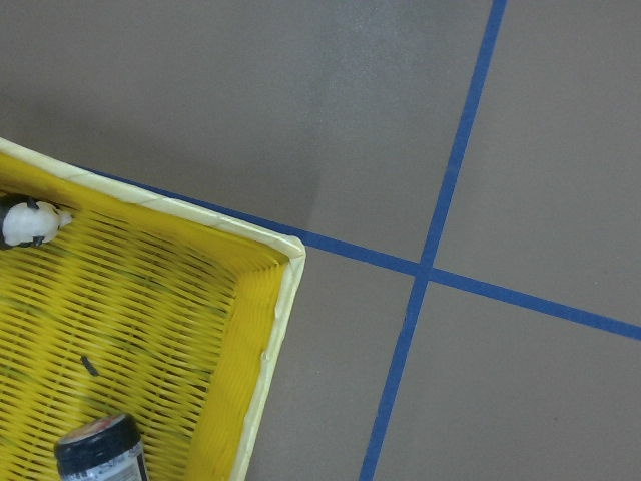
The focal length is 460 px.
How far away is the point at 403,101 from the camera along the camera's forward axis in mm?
341

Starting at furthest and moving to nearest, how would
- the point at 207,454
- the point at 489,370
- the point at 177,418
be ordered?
the point at 489,370 > the point at 177,418 > the point at 207,454

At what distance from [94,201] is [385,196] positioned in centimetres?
19.4

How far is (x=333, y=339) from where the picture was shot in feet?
1.095

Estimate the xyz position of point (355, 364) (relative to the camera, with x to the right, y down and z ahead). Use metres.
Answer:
(0.025, 0.091, 0.334)

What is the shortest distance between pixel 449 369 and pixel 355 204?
0.139 metres

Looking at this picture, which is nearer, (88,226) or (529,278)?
(88,226)

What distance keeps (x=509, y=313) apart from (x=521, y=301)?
0.042 ft

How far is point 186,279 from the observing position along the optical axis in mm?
319

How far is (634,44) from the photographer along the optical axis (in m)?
0.352

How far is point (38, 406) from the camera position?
1.024 feet

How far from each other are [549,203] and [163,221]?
0.901 ft

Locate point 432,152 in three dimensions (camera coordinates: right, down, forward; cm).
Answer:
(8.2, -6.4, 34.2)

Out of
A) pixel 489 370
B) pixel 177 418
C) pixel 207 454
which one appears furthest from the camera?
pixel 489 370

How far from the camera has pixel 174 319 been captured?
0.318m

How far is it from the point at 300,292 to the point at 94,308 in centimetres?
14.3

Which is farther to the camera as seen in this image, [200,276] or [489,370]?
[489,370]

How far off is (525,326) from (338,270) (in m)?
0.146

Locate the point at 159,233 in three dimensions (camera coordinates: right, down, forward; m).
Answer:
(-0.109, -0.003, 0.312)

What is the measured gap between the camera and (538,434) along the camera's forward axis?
342 mm

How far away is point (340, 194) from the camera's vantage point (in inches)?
13.28

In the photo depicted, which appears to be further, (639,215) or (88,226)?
(639,215)

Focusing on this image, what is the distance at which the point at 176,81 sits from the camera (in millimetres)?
332
